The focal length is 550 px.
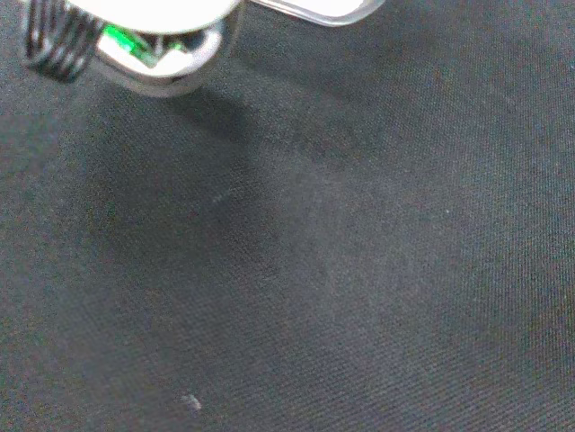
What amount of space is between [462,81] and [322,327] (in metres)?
0.080

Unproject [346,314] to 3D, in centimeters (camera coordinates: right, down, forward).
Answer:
(1.1, 1.9, 10.7)

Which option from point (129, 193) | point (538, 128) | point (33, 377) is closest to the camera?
point (33, 377)

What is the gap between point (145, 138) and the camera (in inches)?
4.66

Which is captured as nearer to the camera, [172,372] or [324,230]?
[172,372]

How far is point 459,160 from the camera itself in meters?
0.132

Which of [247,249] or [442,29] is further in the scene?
[442,29]

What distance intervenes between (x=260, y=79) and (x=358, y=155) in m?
0.030

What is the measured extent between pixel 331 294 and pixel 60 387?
0.051 meters

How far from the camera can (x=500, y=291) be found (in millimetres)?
117

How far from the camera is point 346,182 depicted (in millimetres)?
123

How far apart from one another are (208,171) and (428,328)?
5.5cm

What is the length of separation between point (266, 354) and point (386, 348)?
0.023 m

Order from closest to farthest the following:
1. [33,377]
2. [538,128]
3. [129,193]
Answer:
[33,377]
[129,193]
[538,128]

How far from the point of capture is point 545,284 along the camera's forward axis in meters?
0.120

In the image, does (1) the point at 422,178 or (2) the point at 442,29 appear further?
(2) the point at 442,29

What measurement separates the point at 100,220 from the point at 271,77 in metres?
0.054

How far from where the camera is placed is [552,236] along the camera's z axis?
0.127m

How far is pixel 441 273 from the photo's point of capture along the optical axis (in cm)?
11.6

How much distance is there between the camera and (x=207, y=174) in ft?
0.384

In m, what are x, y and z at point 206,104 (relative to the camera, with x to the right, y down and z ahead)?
(-0.019, -0.026, 0.126)

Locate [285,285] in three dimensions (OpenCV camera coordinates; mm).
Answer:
(-1, 14, 108)

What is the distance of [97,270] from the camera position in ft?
0.335
